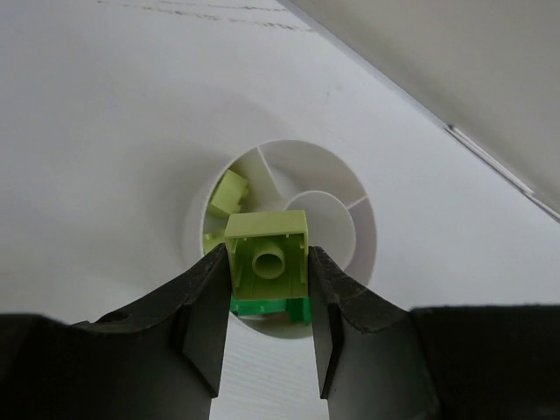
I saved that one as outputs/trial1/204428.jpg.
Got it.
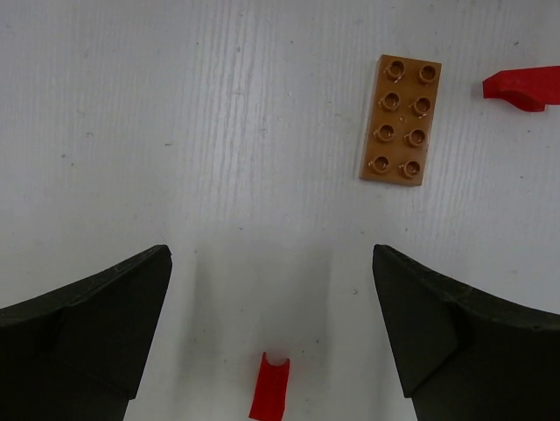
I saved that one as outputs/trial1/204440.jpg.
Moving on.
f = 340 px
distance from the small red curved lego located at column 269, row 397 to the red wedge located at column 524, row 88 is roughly 0.199 metres
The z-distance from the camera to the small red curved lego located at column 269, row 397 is 0.169 metres.
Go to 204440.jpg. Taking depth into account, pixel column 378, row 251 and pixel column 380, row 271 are 0.009 metres apart.
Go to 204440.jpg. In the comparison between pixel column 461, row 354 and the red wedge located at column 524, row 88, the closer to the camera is pixel column 461, row 354.
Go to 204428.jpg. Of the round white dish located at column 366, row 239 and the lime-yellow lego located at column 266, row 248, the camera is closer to the lime-yellow lego.
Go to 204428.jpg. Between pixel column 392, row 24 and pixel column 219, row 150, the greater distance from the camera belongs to pixel column 392, row 24.
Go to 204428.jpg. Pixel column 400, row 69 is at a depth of 0.452 metres.
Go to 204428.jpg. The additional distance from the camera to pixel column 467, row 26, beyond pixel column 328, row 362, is 0.285 metres.
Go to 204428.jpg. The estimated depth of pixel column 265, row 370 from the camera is 0.327 metres.
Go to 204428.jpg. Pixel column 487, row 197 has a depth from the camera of 0.515 metres.
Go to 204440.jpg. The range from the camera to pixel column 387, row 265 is 0.131 metres.
